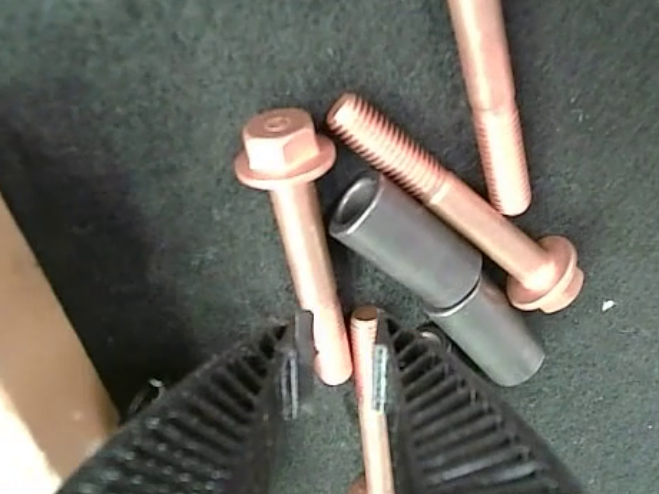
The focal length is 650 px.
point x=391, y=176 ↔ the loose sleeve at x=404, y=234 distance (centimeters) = 1.5
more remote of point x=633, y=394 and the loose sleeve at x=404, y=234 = point x=633, y=394
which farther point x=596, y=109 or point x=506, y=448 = point x=596, y=109
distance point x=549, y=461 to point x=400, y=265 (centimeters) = 8.1
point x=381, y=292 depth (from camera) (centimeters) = 18.7
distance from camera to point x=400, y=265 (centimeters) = 16.6
